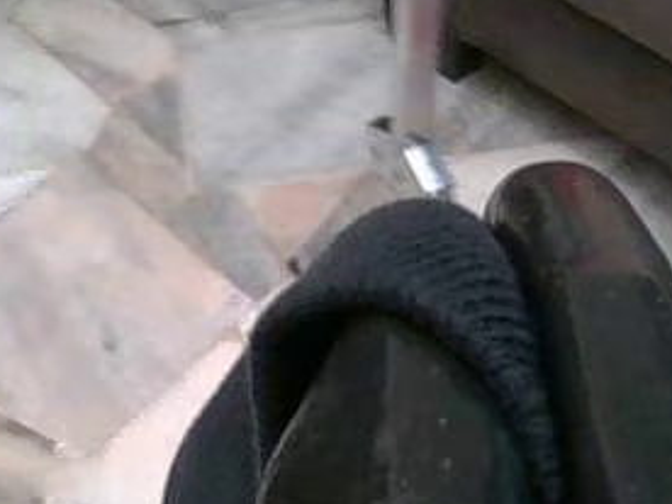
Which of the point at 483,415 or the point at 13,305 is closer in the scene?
the point at 483,415

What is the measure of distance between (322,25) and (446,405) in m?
1.283

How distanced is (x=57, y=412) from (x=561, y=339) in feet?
2.962

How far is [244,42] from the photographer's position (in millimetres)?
1287

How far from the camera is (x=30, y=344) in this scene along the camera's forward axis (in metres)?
0.971

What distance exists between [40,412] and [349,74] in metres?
0.567

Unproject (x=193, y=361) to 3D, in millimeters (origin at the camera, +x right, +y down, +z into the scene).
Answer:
(-135, 104, 949)

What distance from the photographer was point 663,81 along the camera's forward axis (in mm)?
910

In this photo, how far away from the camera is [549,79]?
105.5cm

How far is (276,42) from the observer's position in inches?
50.57

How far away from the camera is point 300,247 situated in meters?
1.043

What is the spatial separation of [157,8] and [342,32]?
0.841 ft

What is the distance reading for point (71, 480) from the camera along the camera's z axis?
86.9 cm

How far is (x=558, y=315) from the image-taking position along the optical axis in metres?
0.069

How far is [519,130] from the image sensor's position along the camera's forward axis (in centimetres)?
115.3

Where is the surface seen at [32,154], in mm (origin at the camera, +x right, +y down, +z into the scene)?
(-349, -113, 1156)

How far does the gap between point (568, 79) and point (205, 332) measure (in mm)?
454

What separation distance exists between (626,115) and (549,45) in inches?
4.36

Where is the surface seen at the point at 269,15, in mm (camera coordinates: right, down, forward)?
(-87, -313, 1322)
